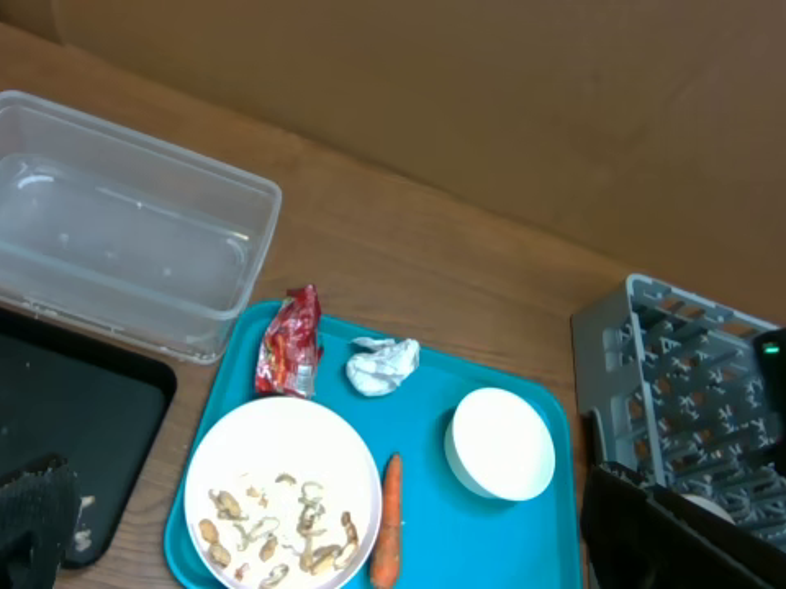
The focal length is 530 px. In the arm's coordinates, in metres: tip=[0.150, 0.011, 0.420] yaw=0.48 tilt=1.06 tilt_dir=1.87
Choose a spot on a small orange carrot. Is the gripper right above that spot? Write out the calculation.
Small orange carrot: at (387, 545)
Where the gripper would land: below the picture
Offset right in the picture ≈ 0.184 m
Offset up in the picture ≈ 0.052 m
Picture right, in the arm's axes = (cos(yaw), sin(yaw)) = (cos(0.48), sin(0.48)) = (0.887, 0.462)
Picture up, in the arm's axes = (-sin(yaw), cos(yaw)) = (-0.462, 0.887)
Move = offset right × picture right + offset up × picture up = 0.184 × (0.887, 0.462) + 0.052 × (-0.462, 0.887) = (0.139, 0.131) m
Goal = tip + move = (0.150, 0.011) + (0.139, 0.131) = (0.289, 0.142) m
Length of the move = √(0.139² + 0.131²) = 0.191 m
Lined up (within 0.02 m)? 0.191 ≥ 0.02, so no
